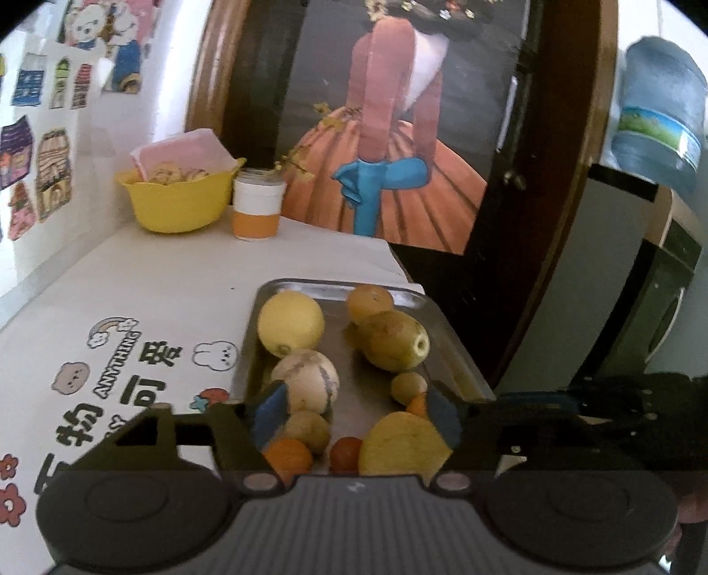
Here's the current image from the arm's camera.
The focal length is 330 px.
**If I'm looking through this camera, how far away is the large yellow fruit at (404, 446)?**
I'd estimate 0.154 m.

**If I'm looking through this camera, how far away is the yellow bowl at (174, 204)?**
I'd estimate 0.399 m.

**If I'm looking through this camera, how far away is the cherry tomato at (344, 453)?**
I'd estimate 0.179 m.

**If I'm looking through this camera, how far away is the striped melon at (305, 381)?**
I'd estimate 0.205 m.

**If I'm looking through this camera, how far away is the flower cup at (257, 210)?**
I'd estimate 0.465 m.

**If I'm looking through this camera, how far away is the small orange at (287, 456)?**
I'd estimate 0.166 m.

